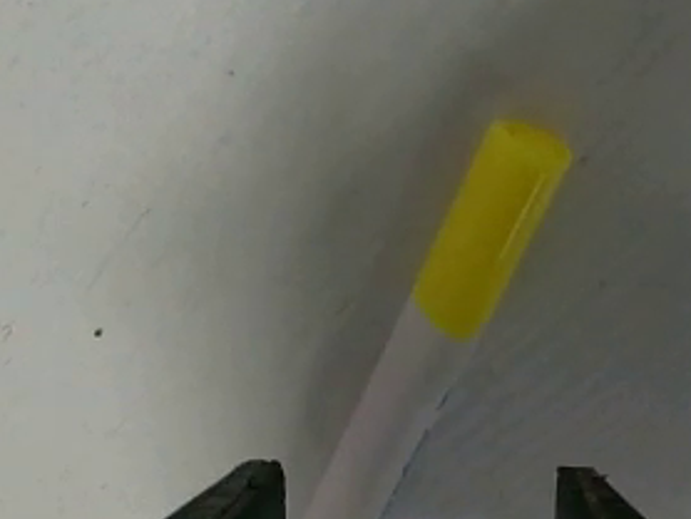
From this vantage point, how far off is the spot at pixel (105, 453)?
17.2 cm
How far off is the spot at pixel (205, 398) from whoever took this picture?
16.4 cm
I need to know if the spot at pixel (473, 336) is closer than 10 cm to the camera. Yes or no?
no
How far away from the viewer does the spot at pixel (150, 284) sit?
15.4 cm
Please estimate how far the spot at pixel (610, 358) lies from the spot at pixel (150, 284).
7.4 cm
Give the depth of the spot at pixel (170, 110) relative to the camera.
14.0 cm
